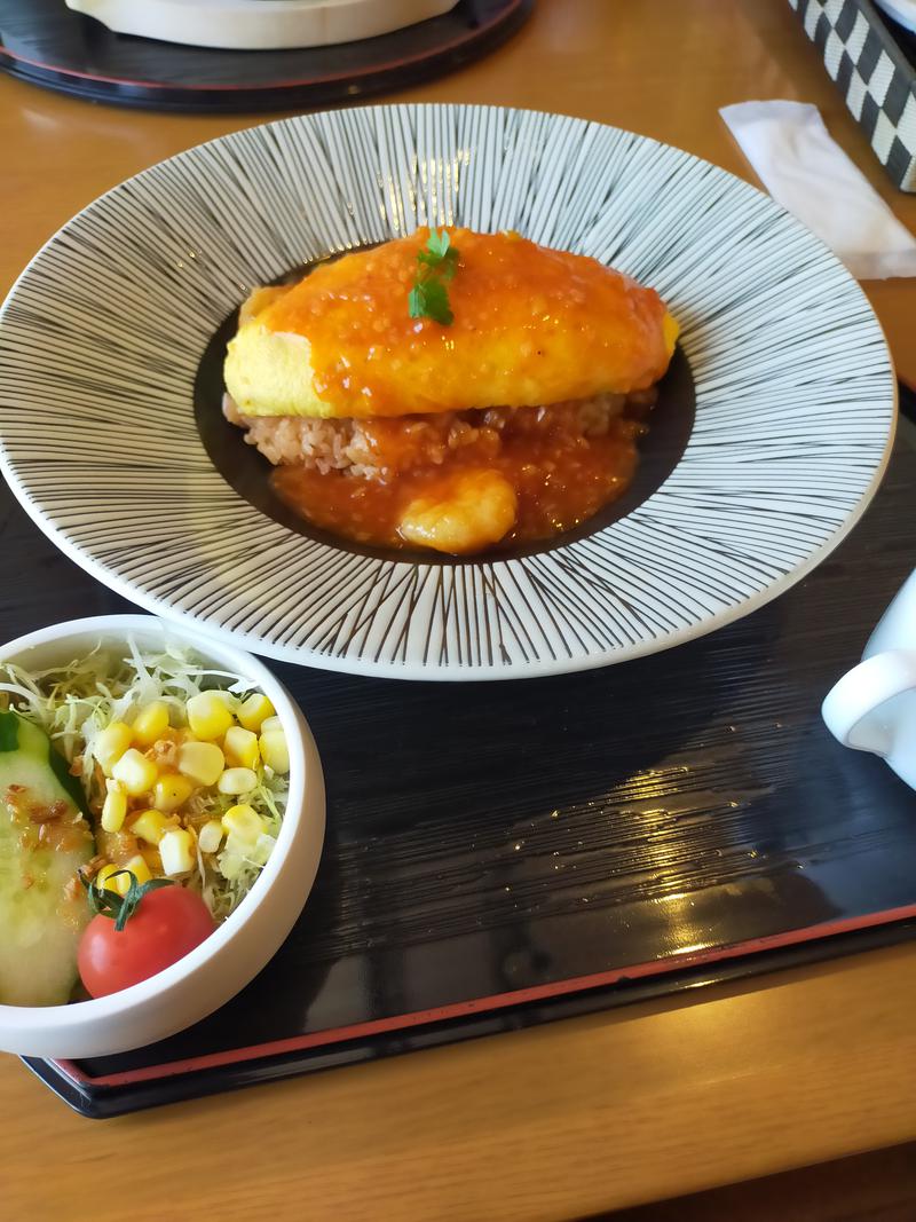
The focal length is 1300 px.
Input: Would you say the point at (212, 367) or the cherry tomato is farther from the camera? Answer in a sentence.
Output: That would be the point at (212, 367).
Input: Camera distance of the point at (78, 360)? Answer in a sentence.
Output: It's roughly 37.7 cm from the lens.
Input: What's the z-distance of the parsley garnish from the camera? Answer in a sentence.
Output: It's 37.9 cm away.
Input: Has the omurice got more than 20 cm of space between it and the camera? Answer yes or no.
Output: yes
Input: depth of the point at (874, 890)
Answer in a sentence.
Output: The camera is 30.8 cm from the point at (874, 890).
Input: How far from the camera would you say the point at (154, 411) is? Tell me briefly.
Output: Maybe 38.3 cm.
